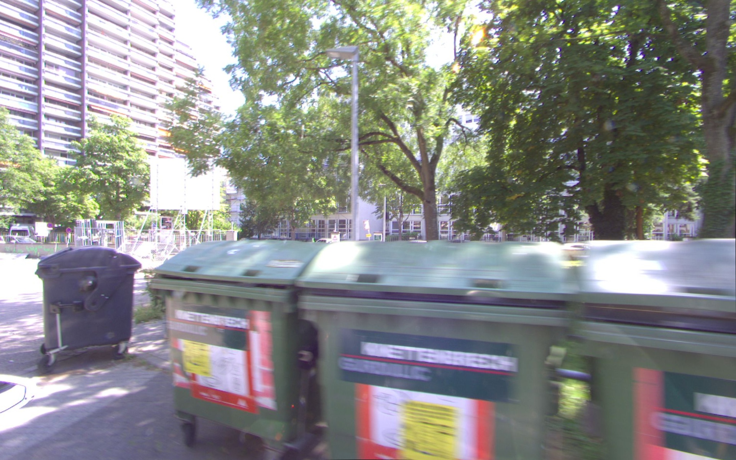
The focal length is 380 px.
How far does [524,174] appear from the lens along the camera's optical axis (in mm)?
19007

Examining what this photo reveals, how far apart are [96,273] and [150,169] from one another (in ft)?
101

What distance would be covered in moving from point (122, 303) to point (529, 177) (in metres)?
15.0

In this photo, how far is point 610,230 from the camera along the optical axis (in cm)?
1458

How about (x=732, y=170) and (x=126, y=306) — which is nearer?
(x=126, y=306)

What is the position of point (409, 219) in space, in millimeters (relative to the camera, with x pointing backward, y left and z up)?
(-57610, -6274, 2536)

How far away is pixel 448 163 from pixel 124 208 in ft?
90.2

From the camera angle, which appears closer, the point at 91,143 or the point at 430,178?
the point at 430,178

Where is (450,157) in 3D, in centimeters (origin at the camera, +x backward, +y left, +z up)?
(-1934, -422, 394)

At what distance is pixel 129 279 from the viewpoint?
4.88 metres

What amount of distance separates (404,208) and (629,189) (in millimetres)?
34775

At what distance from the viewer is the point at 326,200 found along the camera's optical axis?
19.4m

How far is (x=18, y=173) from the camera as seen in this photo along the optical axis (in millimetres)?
31396

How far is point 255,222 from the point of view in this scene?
50715mm

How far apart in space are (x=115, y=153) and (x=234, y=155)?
89.1 ft

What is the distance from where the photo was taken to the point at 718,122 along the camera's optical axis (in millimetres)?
7877

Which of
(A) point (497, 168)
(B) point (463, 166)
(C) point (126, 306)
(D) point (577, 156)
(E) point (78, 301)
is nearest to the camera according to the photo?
(E) point (78, 301)

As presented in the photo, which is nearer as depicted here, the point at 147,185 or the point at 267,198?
the point at 267,198

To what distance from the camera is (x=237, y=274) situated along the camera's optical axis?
92.6 inches

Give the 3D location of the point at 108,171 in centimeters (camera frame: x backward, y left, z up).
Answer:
(-2946, 2036, 492)

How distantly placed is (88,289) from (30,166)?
4188 cm

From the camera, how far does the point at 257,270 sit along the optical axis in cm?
237

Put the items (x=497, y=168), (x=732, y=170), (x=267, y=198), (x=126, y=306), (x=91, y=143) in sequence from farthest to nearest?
(x=91, y=143)
(x=497, y=168)
(x=267, y=198)
(x=732, y=170)
(x=126, y=306)
